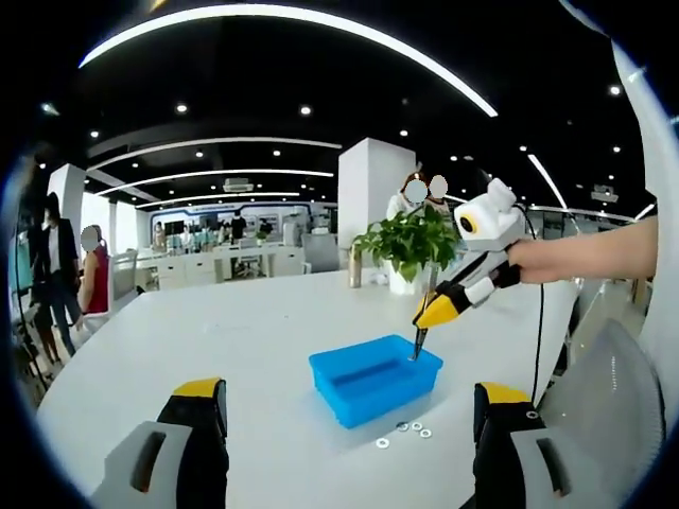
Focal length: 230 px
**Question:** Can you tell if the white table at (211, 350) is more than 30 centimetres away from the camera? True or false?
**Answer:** true

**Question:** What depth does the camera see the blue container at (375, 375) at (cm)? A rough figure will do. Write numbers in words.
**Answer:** thirty-five centimetres

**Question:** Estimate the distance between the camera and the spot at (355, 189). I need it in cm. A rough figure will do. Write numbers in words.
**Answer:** three hundred twelve centimetres

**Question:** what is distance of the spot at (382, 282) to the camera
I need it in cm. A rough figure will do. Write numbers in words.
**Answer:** ninety-eight centimetres

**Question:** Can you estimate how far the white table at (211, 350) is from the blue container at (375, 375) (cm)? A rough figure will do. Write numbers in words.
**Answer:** thirty-five centimetres

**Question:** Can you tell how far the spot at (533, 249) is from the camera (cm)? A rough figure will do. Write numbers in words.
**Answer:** twenty centimetres

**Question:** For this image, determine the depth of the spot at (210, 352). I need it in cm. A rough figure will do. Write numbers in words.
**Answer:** thirty-nine centimetres

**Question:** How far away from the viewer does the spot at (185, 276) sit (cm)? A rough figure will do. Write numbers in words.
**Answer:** one hundred ninety-six centimetres

